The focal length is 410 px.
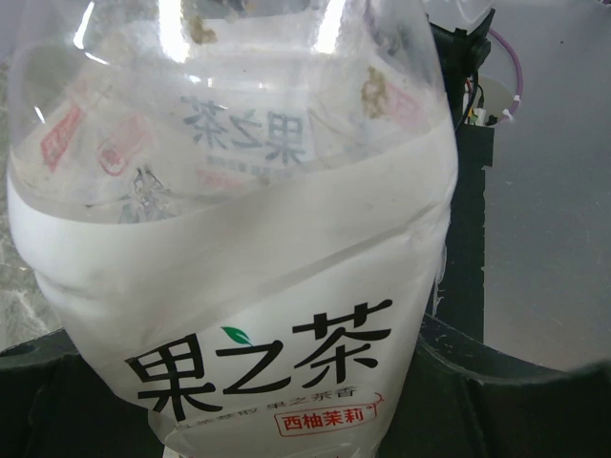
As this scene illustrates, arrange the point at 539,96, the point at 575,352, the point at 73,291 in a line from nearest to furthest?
the point at 73,291, the point at 575,352, the point at 539,96

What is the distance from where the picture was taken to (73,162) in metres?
0.059

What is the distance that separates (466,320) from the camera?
18.20 inches

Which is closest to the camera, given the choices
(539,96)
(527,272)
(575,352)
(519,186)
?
(575,352)

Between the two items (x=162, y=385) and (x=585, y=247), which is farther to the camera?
(x=585, y=247)

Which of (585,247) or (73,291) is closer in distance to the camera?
(73,291)

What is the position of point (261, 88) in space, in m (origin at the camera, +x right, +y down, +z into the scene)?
(-0.007, -0.021, 0.063)

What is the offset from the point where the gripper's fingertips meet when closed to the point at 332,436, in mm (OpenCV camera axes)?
(16, 27, -59)

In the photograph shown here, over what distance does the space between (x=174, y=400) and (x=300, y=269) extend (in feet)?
0.122

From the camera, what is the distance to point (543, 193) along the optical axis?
0.529 m

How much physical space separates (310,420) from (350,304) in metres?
0.032

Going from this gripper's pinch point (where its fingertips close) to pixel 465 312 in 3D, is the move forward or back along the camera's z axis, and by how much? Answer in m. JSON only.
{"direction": "forward", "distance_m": 0.317}

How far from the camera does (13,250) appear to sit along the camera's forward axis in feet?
1.775

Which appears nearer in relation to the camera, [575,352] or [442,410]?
[442,410]

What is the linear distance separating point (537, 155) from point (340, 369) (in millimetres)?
580

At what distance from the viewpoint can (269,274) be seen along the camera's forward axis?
0.208 ft

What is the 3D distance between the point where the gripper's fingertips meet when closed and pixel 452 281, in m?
0.383

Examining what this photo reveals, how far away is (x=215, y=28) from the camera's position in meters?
0.064

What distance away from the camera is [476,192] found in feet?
1.752

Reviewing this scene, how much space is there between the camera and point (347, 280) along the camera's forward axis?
66mm

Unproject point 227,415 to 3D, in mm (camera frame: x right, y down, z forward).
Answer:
(-15, 37, 80)

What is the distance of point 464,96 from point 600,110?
196 millimetres

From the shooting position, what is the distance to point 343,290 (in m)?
0.067

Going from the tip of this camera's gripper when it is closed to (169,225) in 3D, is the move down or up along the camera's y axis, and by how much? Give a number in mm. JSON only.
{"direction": "up", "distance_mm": 19}

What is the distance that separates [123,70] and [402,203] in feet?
0.157

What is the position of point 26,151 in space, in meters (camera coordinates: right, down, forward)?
(-0.041, -0.011, 0.059)

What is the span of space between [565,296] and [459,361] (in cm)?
48.0
